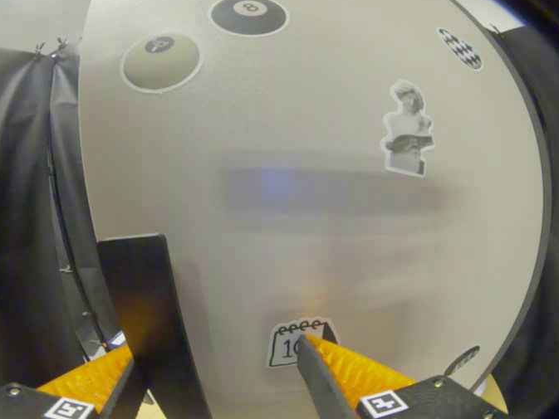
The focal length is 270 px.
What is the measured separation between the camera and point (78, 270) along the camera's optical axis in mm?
711

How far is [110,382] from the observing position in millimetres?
75

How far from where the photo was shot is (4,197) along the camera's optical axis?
1.519 feet

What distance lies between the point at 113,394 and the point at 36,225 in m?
0.859

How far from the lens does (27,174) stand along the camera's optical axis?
1.878 feet

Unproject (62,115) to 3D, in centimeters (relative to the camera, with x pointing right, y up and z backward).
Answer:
(-71.2, 40.7, -66.6)

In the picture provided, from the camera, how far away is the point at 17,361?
37.0cm

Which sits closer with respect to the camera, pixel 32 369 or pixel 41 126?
pixel 32 369

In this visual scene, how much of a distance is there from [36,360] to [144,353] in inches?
33.83

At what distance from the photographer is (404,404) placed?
0.063 m

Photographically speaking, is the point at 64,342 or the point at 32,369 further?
the point at 64,342

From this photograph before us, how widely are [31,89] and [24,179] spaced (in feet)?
1.287

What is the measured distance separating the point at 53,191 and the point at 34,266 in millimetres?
302

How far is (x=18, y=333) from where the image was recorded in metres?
0.422

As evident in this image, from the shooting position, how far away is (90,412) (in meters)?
0.048

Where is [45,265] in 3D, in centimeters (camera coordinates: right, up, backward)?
(-71.8, -18.4, -59.7)

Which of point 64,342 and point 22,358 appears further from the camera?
point 64,342
